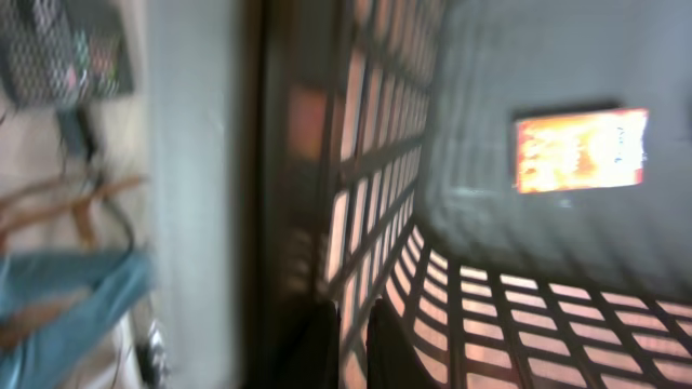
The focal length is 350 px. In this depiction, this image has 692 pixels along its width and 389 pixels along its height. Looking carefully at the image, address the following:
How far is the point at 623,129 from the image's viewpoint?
284 mm

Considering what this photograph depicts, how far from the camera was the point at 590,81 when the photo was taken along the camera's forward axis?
28.7 cm

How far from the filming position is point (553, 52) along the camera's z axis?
0.955 feet

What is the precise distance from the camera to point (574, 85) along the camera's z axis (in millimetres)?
291

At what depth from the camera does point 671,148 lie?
279 mm

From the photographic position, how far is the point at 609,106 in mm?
286
